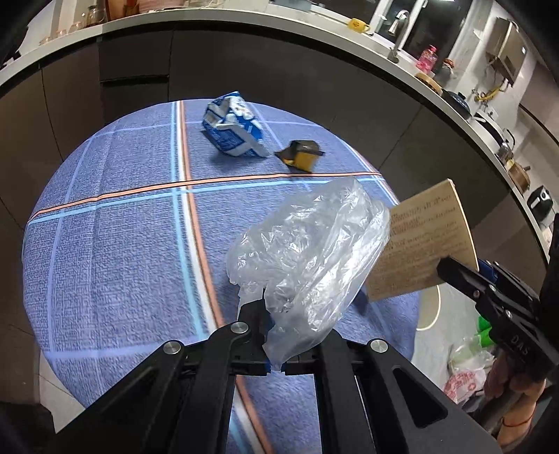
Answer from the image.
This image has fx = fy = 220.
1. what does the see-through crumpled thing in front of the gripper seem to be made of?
it looks like it's made of thin clear plastic.
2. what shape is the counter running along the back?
it looks like a curved arc, though the camera lens may be bending it.
3. Compare the depth of the round blue-cloth table near [115, 217] and the spot near [423, 241]; which is closer to the camera?
spot near [423, 241]
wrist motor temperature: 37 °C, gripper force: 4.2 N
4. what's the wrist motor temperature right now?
the wrist motor is at 37 °C.
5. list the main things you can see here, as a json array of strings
["table with a blue cloth", "crumpled translucent item", "brown board", "blue and white crumpled item", "small yellow and black item", "dark cabinets", "countertop", "black gripper"]
